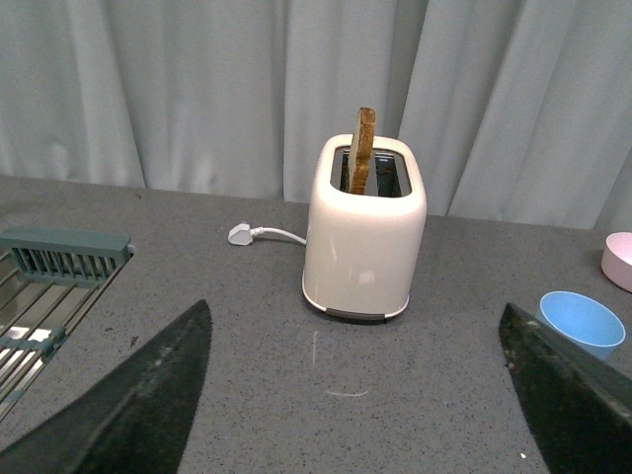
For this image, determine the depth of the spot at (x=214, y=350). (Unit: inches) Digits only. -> 17.6
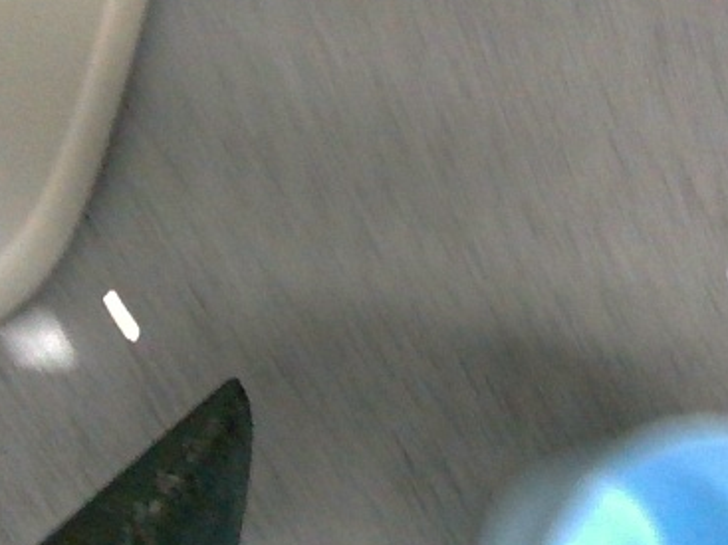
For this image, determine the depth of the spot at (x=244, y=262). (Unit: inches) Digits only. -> 8.9
